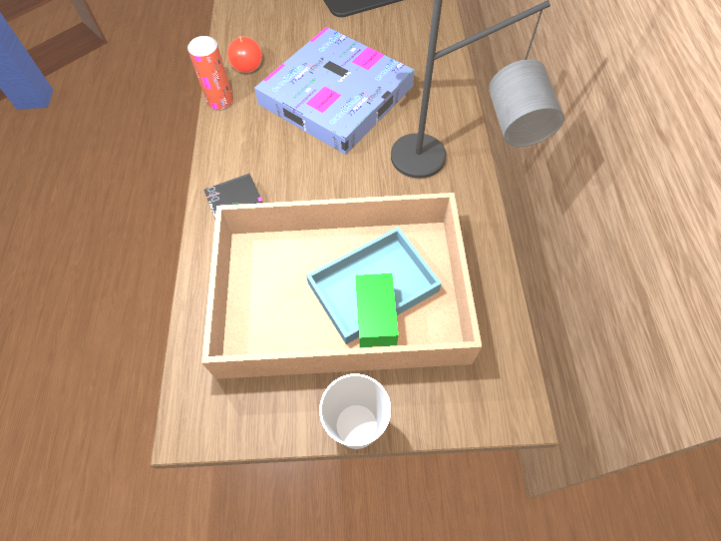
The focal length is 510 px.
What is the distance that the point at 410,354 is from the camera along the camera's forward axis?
70.9cm

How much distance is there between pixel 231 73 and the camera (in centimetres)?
106.7

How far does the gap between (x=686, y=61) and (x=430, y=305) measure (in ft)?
1.58

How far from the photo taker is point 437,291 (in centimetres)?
81.3

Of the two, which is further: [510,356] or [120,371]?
[120,371]

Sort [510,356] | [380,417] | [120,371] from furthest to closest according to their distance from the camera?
[120,371] → [510,356] → [380,417]

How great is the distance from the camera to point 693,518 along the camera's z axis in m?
1.42

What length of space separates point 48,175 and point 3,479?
1.14m

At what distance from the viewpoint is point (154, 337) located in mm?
1693

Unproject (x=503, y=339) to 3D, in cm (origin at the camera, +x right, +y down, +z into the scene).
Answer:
(21.7, 10.5, 78.1)

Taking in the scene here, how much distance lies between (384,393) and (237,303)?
298mm

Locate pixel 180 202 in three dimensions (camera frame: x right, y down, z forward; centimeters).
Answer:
(-69.1, -26.2, 195.6)

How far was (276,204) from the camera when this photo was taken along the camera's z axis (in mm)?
814

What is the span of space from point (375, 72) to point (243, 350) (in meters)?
0.59

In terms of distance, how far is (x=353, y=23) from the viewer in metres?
1.14

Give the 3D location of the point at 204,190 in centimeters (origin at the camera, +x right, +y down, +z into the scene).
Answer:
(-27.0, -13.9, 88.6)

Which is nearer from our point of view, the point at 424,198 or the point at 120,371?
the point at 424,198

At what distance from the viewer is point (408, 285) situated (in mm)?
819

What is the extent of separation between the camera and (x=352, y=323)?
789 millimetres

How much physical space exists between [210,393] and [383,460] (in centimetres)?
89.2

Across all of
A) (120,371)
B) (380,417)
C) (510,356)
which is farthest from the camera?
(120,371)

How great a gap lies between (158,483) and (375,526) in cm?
63.6
